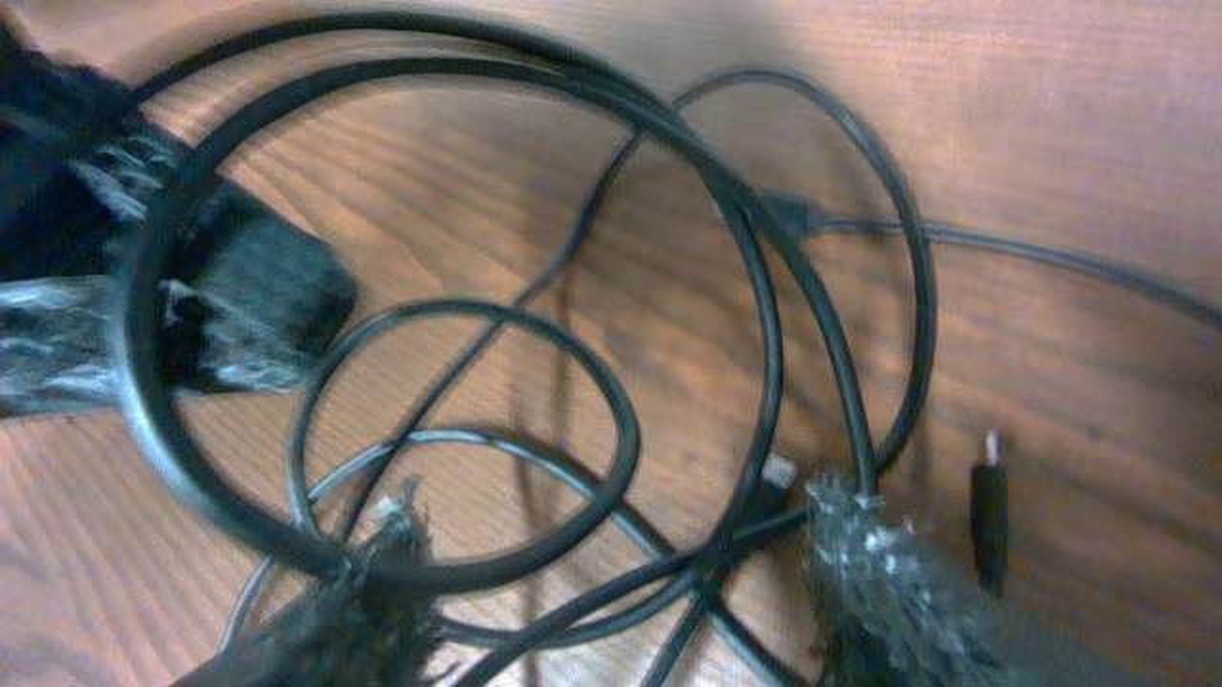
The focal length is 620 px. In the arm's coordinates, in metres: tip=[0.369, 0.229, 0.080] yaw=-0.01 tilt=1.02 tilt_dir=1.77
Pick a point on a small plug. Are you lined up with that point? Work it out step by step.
Small plug: pixel (990, 483)
Where the gripper would land if lowered straight down: (706, 635)
Offset right in the picture ≈ 0.076 m
Offset up in the picture ≈ 0.032 m
Picture right, in the arm's axes = (cos(yaw), sin(yaw)) = (cos(-0.01), sin(-0.01)) = (1.000, -0.010)
Picture up, in the arm's axes = (-sin(yaw), cos(yaw)) = (0.010, 1.000)
Move = offset right × picture right + offset up × picture up = 0.076 × (1.000, -0.010) + 0.032 × (0.010, 1.000) = (0.076, 0.031) m
New position = tip + move = (0.369, 0.229) + (0.076, 0.031) = (0.445, 0.260) m
Length of the move = √(0.076² + 0.031²) = 0.082 m
Lined up (within 0.02 m)? 0.082 ≥ 0.02, so no
